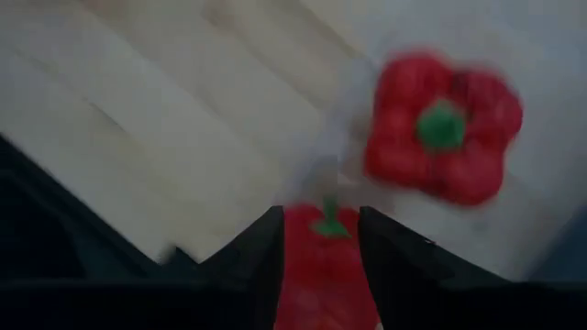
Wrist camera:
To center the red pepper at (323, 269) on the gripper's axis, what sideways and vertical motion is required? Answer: Right: 2mm, down: 41mm.
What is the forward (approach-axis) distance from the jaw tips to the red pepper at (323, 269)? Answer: Approximately 21mm.
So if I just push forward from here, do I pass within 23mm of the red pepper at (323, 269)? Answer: Nope.
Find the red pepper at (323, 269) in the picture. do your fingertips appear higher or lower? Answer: Higher.
